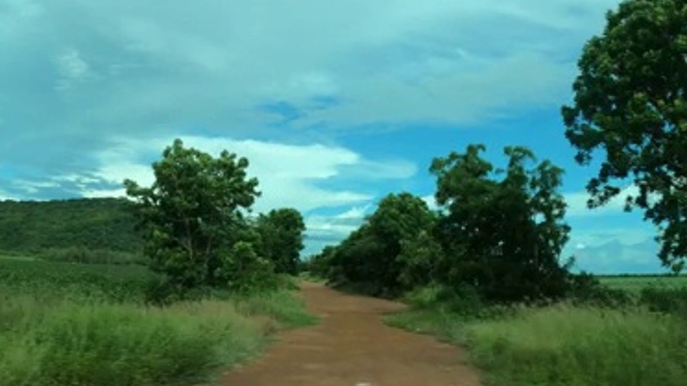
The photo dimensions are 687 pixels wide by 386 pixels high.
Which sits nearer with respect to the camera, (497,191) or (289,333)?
(289,333)

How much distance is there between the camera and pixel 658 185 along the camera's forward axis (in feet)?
76.5

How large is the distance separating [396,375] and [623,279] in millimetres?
44549

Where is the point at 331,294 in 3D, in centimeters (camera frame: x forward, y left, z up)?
(6393, 83, -742)

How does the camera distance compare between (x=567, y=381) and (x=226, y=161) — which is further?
(x=226, y=161)

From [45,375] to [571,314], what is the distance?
10.7 metres

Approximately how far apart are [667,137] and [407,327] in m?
11.4

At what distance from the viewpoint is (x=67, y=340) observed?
44.0 ft

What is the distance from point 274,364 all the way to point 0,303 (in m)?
5.26

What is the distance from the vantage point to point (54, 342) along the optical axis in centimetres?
1316

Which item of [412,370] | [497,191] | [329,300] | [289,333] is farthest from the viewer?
[329,300]

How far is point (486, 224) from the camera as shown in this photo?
104 feet

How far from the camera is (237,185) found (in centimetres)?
2927

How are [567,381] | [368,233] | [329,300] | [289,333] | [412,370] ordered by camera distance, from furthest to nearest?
[368,233]
[329,300]
[289,333]
[412,370]
[567,381]

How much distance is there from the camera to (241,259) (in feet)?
96.3

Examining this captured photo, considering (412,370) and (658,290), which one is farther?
(658,290)

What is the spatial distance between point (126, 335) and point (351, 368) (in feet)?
17.1

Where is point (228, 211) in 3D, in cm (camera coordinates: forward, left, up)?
(2897, 375, -61)

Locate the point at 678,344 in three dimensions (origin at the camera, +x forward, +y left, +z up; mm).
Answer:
(14311, -5661, -2565)

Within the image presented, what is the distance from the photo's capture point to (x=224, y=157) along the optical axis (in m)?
29.4

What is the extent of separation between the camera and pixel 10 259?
58.3 metres

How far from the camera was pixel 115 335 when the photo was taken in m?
14.0

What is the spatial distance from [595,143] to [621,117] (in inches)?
39.6
